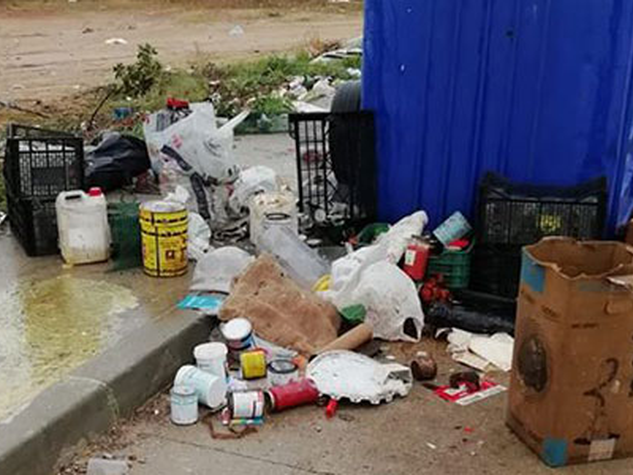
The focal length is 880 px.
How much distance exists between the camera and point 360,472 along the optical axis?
9.51 ft

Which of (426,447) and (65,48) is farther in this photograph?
(65,48)

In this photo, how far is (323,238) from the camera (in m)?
4.78

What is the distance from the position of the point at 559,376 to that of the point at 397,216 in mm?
1991

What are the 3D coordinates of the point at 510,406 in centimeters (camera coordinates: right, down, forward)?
(69, 60, 314)

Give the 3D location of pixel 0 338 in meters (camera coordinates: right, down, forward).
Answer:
(-1.30, 0.41, 3.58)

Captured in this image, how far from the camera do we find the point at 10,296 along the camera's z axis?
401cm

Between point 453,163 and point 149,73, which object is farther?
point 149,73

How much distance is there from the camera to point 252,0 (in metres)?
27.7

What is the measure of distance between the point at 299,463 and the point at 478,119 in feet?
6.93

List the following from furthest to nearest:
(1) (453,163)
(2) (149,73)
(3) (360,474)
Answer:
(2) (149,73), (1) (453,163), (3) (360,474)

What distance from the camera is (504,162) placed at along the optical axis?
4.37 metres

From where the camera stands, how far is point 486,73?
13.9 ft

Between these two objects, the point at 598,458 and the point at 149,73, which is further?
the point at 149,73

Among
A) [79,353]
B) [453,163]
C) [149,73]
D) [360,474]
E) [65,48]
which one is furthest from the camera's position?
[65,48]

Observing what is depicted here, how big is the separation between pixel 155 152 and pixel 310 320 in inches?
70.7

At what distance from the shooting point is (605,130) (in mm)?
4238

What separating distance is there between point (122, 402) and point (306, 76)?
7157 mm

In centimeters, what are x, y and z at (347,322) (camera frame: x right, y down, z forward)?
(14, 38, 393)

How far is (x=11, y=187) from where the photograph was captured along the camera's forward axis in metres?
4.71

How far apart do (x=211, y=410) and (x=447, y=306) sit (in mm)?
1315

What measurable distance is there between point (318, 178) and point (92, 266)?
1.30 meters

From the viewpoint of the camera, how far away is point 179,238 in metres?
4.25
